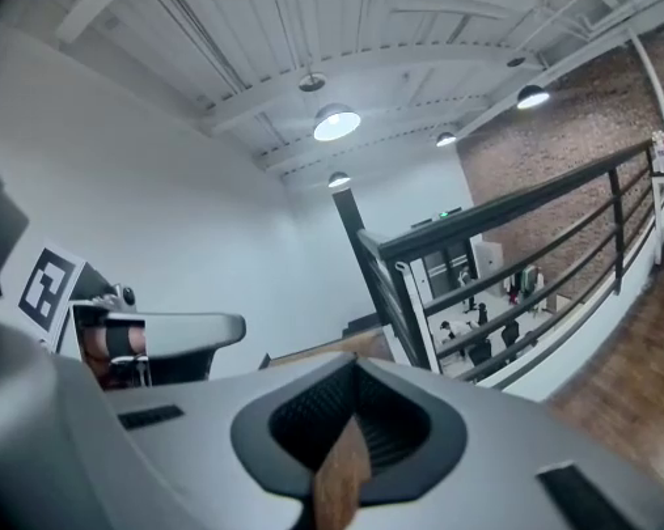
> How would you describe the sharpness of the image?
Slightly soft and blurry
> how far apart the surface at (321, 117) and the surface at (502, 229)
6.3m
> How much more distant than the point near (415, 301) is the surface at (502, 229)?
4.3m
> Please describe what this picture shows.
A wide-angle view from a grey robotic device shows an indoor space with a white ceiling, hanging lamps, a brick wall, and a dark railing overlooking a lower floor.
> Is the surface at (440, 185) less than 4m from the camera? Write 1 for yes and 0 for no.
0
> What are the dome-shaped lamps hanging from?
The dome-shaped lamps are hanging from the white ceiling.
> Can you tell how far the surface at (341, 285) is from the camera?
6.2m
